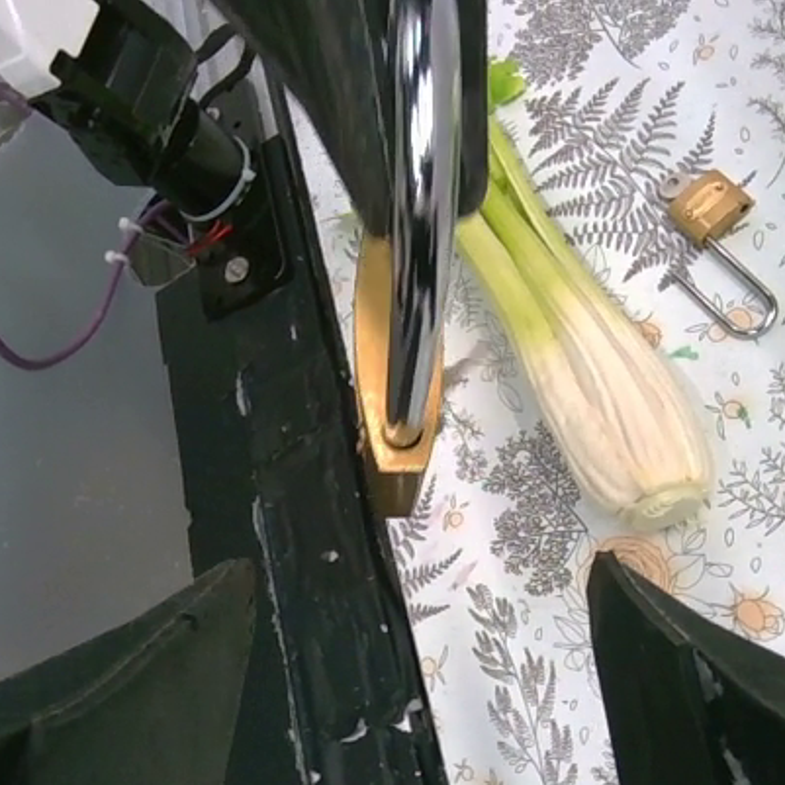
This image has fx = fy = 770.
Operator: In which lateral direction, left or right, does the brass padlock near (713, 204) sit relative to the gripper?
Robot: Right, I think.
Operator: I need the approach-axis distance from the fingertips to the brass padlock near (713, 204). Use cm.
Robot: 24.4 cm.
